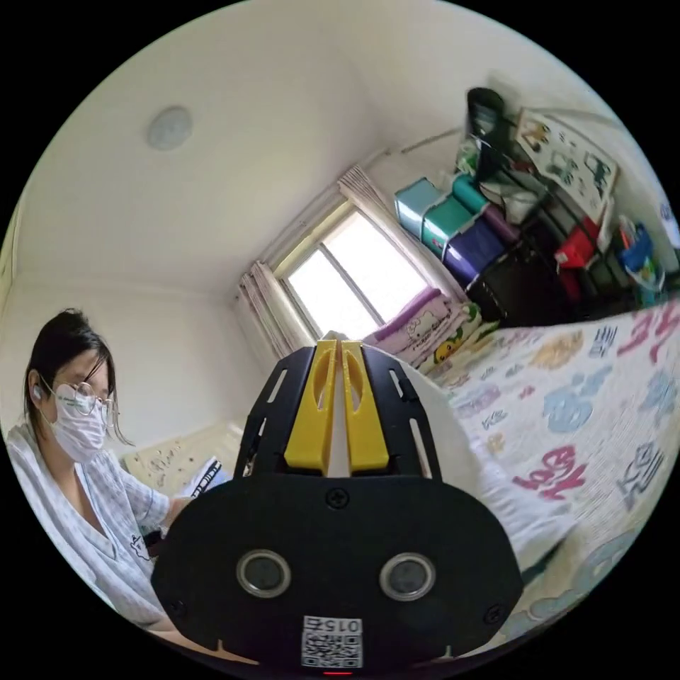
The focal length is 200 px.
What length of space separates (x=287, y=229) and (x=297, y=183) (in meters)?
0.855

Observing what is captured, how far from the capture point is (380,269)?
115.04 inches

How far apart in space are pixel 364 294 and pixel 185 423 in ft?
10.345

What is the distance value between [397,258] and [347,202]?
1.270 m

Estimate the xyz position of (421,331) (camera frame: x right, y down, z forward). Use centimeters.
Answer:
(73.8, -12.2, 174.0)

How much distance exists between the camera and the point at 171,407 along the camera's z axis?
6.364 feet

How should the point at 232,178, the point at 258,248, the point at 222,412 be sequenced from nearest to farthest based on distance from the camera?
1. the point at 232,178
2. the point at 222,412
3. the point at 258,248

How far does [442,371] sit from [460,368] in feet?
0.827

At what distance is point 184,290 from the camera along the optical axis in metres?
2.837

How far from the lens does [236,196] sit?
202.2cm

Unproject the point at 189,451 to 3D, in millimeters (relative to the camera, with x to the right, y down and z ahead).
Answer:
(-1780, 1255, 1768)

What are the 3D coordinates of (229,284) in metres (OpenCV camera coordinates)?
(-2.127, -1.169, 3.428)

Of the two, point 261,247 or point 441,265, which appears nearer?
point 441,265

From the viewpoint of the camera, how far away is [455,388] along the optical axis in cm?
106.5

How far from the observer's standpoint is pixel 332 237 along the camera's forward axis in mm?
3156

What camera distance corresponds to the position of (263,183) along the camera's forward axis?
2067 millimetres

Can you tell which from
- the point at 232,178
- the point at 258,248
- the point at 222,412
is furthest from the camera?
the point at 258,248

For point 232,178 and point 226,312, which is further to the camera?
point 226,312

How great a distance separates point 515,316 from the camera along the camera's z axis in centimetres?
142.9

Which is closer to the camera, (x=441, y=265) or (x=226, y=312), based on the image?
(x=441, y=265)

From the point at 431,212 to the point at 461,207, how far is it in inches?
13.46

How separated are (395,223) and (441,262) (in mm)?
826

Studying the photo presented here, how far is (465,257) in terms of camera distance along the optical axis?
1.656 meters
